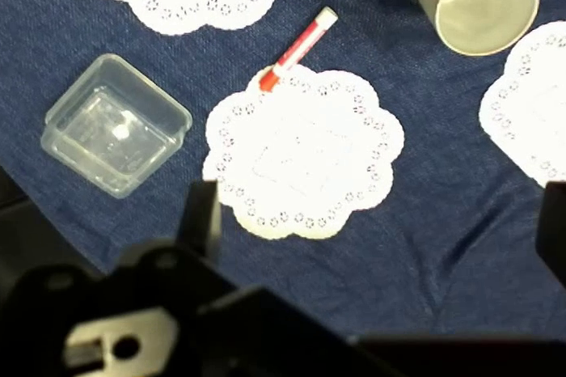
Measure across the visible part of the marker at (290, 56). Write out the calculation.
True size ≈ 12.0 cm
Edges: (259, 90), (333, 11)
Size in pixels = √((333 − 259)² + (90 − 11)²) = 108 px
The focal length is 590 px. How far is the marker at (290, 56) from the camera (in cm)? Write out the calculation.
Depth = focal length × true size / size in pixels = 590 × 12.0 / 108 = 65.6 cm
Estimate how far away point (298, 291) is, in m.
0.877
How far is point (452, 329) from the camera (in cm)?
95.0
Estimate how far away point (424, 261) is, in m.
0.864
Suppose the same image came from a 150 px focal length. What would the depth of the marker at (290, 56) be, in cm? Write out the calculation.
Depth = focal length × true size / size in pixels = 150 × 12.0 / 108 = 16.7 cm
